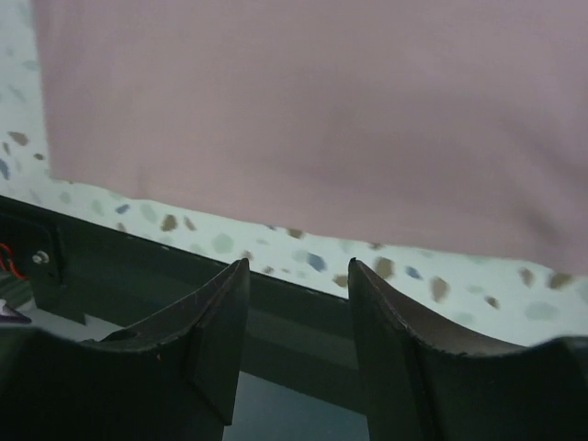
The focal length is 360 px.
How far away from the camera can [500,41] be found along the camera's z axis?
0.186 m

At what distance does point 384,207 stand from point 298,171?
0.063 m

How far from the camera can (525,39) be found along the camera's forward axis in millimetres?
182

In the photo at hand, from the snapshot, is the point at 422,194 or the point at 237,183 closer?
the point at 422,194

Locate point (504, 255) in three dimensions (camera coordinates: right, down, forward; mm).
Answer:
(131, 19, 230)

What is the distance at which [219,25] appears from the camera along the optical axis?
223mm

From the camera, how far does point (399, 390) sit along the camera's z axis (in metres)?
0.074

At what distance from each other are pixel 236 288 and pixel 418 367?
6.8 centimetres

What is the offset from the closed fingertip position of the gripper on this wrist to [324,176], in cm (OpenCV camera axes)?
(1.7, -5.1, 9.5)

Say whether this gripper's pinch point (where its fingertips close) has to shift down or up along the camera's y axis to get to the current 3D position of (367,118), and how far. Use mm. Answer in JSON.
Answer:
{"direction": "up", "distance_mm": 84}

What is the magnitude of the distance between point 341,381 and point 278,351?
60 millimetres

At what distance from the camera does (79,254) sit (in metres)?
0.345

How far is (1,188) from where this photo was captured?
344 millimetres

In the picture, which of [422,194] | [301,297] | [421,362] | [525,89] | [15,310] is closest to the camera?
[421,362]

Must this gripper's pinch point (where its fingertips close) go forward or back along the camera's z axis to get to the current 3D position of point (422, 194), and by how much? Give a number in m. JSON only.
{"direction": "forward", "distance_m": 0.080}

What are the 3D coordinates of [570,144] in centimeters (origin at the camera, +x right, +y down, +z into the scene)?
(14.7, -4.5, 19.5)

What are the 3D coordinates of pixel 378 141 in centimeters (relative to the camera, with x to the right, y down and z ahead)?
(4.8, -5.3, 22.4)

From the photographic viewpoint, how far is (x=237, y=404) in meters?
0.372

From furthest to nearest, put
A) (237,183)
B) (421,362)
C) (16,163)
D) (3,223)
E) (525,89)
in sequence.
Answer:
(3,223), (16,163), (237,183), (525,89), (421,362)

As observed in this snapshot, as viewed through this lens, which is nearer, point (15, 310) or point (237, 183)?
point (237, 183)

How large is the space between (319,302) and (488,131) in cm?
16.9

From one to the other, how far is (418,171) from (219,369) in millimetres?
176

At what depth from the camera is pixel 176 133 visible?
0.263 meters

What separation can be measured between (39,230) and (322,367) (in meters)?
0.293

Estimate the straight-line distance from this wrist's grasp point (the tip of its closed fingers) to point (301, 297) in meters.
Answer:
0.146

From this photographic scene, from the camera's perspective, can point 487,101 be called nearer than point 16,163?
Yes

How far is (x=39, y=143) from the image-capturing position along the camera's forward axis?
1.005 feet
